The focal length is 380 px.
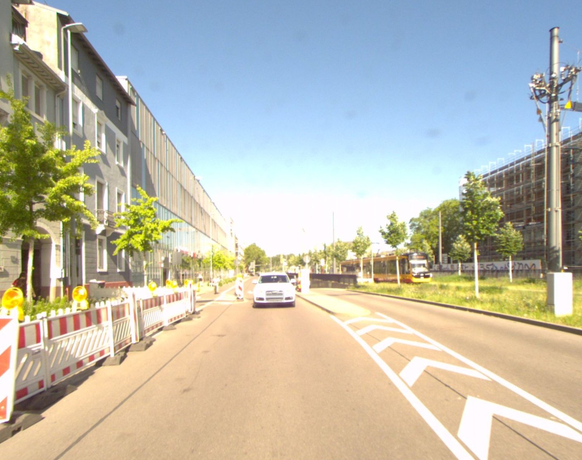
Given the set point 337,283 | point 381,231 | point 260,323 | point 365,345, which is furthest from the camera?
point 337,283

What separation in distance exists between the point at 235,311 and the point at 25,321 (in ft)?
27.5

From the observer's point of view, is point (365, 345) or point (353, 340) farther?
point (353, 340)

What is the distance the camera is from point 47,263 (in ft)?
60.4

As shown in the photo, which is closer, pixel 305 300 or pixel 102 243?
pixel 305 300

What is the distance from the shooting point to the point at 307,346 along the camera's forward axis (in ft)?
27.0

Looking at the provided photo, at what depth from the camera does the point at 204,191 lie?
7023cm

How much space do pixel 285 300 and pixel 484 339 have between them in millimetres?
9739

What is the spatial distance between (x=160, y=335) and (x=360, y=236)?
29.9m

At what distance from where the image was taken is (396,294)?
23.1m

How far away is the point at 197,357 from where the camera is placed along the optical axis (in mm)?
7367

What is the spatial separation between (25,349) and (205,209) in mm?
67919

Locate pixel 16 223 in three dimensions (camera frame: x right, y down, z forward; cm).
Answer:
(-751, -18, 1015)

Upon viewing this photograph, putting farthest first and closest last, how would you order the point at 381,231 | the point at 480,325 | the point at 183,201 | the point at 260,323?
the point at 183,201 > the point at 381,231 > the point at 260,323 > the point at 480,325

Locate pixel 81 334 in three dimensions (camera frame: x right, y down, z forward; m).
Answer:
(-3.25, 1.62, 5.58)

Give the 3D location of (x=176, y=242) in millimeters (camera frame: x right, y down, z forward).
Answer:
(-14205, 1650, 45916)

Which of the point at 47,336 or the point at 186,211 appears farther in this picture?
the point at 186,211

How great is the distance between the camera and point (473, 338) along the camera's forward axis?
28.2 feet

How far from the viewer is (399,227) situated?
90.2 ft

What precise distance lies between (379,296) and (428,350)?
16330mm

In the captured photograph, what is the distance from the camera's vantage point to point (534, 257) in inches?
2342

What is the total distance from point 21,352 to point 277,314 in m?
11.1

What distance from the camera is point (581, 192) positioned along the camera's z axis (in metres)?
54.2
